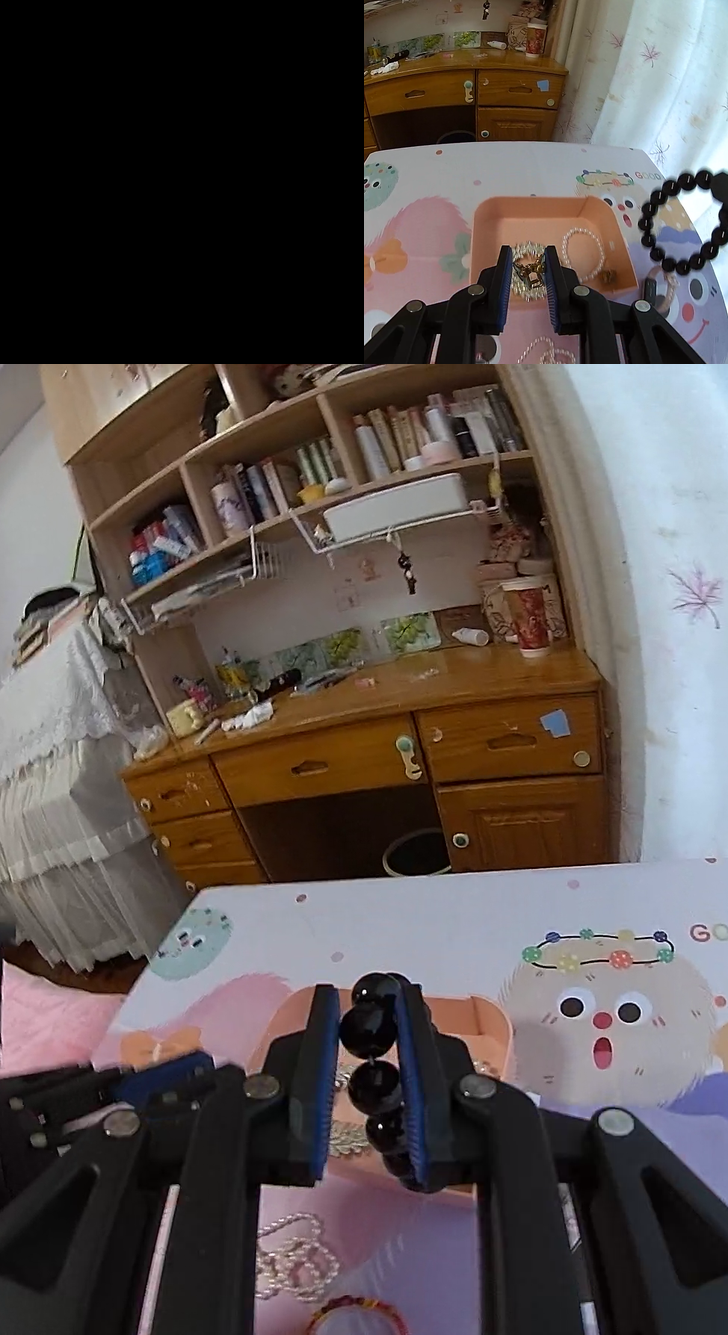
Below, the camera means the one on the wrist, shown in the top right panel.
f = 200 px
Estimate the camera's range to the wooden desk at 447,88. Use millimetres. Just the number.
636
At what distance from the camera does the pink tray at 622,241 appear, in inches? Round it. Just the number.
9
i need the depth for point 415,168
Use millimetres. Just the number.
300
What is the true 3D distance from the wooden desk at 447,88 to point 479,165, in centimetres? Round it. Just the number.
51
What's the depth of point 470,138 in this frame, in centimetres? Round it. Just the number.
104
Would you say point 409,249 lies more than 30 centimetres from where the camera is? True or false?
false
